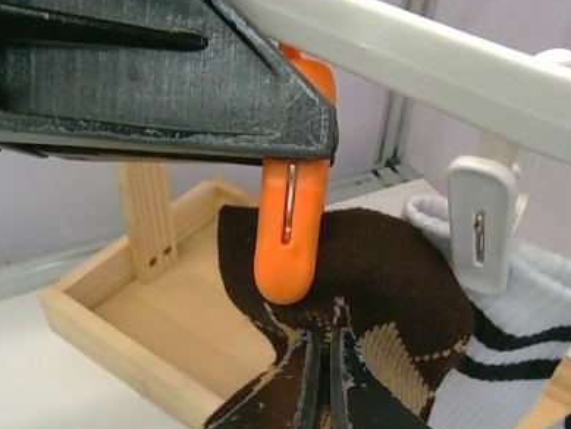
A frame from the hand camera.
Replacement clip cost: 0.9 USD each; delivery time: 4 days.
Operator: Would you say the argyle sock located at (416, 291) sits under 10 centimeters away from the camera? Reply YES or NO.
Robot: NO.
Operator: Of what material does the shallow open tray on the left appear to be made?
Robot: The tray appears to be made of light-coloured wood.
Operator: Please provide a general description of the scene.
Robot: A dark gripper is positioned at an orange clip beneath a white bar, close to a dark brown knitted item with a tan pattern. A white clip and a white fabric item with black stripes are on the right. A shallow wooden tray is visible on the left.
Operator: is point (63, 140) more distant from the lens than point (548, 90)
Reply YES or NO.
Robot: YES.
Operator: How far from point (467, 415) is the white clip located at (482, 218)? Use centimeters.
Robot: 7.5 centimeters
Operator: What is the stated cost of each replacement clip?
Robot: 0.9 USD each
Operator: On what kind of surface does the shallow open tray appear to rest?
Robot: The tray appears to rest on a plain white surface.
